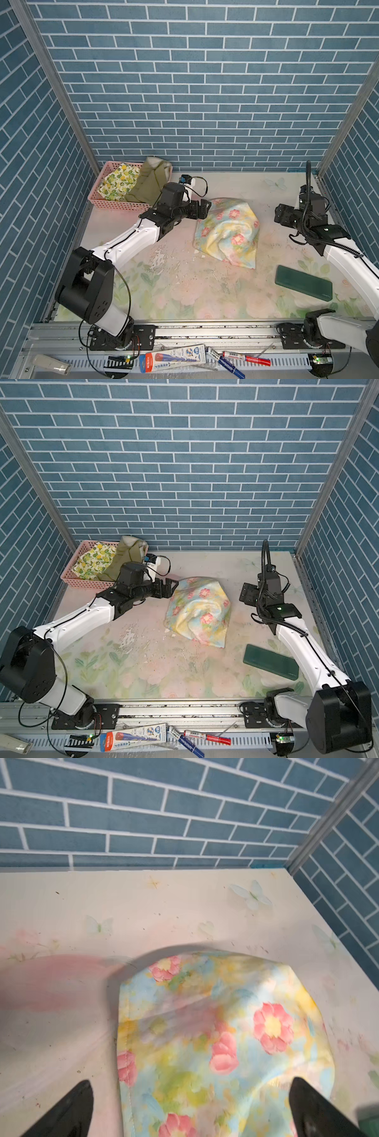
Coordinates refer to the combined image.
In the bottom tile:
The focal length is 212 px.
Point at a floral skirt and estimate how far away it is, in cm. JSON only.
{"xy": [222, 1046], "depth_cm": 21.3}
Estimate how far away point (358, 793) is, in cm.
51.2
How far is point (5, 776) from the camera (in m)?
0.260
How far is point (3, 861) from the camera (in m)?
0.335
